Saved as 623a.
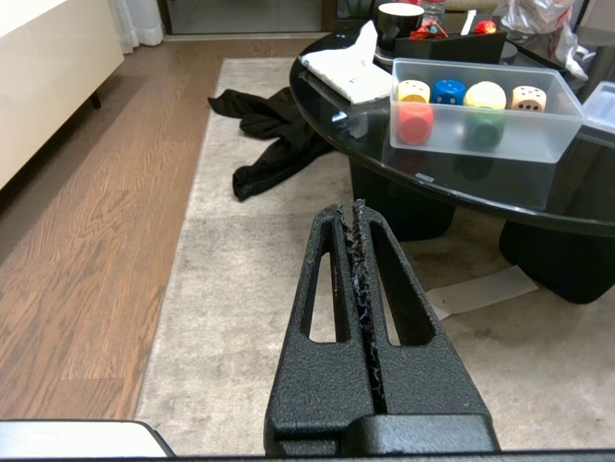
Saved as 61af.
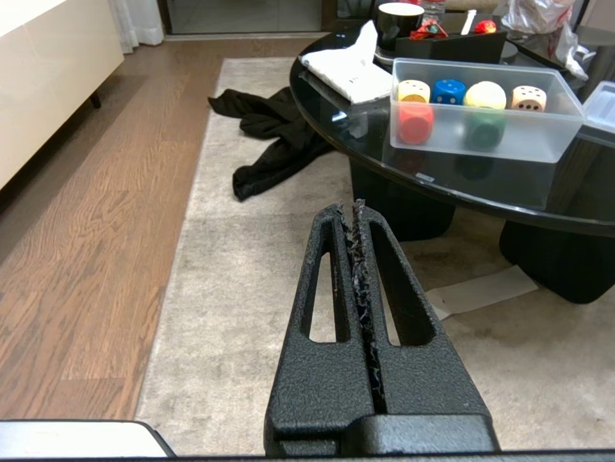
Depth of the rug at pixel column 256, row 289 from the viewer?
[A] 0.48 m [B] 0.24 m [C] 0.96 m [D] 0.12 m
C

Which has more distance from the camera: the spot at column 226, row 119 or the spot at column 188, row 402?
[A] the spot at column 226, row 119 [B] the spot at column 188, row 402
A

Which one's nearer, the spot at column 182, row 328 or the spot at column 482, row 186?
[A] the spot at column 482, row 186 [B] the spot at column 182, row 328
A

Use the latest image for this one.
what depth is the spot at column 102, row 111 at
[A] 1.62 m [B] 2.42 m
A

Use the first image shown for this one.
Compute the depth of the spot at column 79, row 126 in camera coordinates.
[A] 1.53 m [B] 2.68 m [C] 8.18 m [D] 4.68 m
A

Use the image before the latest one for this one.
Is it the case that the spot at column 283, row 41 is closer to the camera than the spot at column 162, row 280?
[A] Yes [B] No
B

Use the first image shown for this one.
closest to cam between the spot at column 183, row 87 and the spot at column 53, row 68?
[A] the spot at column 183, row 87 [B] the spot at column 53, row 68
B

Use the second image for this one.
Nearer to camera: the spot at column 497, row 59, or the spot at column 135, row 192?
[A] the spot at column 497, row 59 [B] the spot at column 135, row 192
A

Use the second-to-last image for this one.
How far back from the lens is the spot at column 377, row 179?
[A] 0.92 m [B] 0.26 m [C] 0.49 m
A

